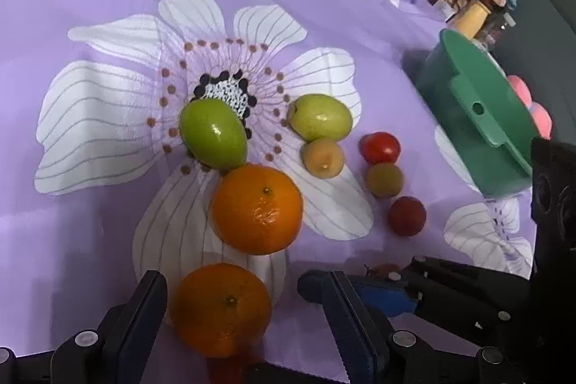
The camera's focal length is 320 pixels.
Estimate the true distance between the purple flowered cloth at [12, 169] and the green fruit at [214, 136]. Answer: 109 mm
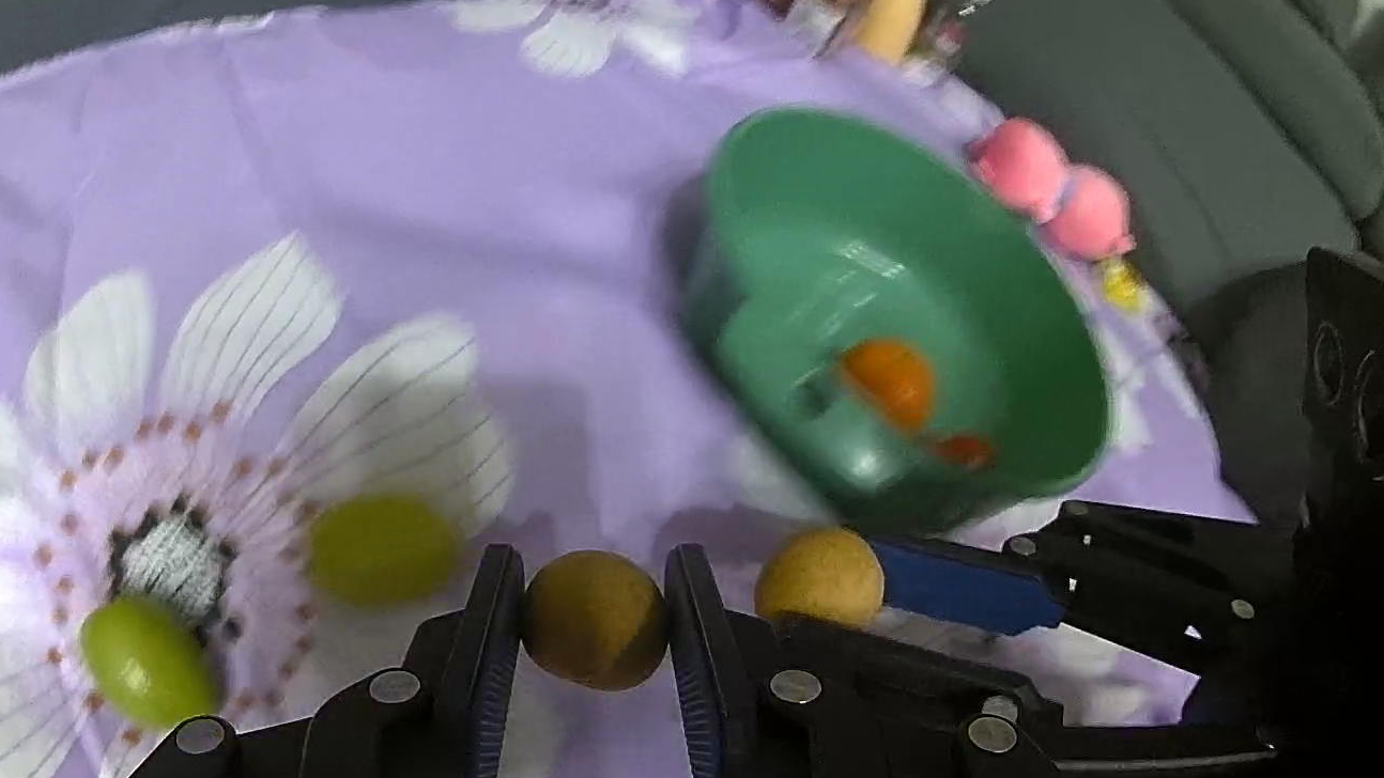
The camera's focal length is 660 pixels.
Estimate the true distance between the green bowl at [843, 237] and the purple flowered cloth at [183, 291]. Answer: 313 mm
